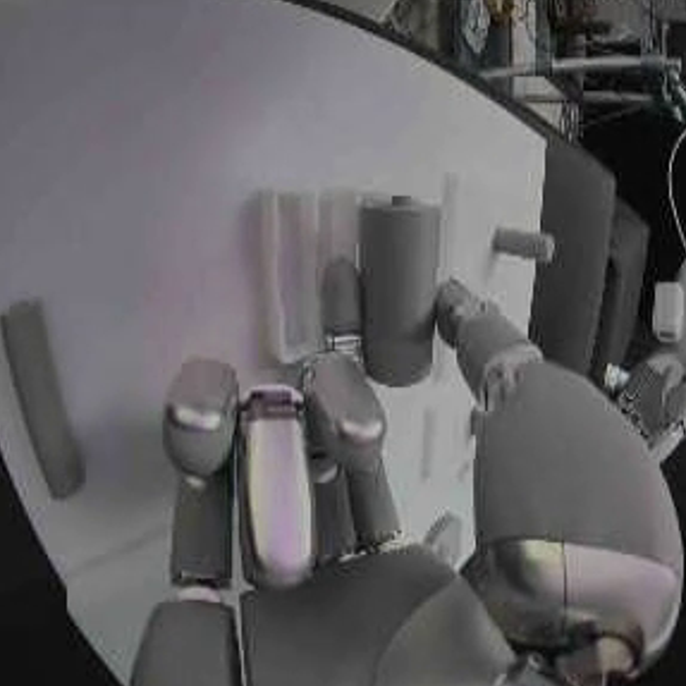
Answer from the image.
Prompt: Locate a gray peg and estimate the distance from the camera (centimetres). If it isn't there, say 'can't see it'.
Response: (397, 285), 11.8 cm

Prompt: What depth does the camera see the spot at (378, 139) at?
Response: 14.7 cm

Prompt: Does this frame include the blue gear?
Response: no

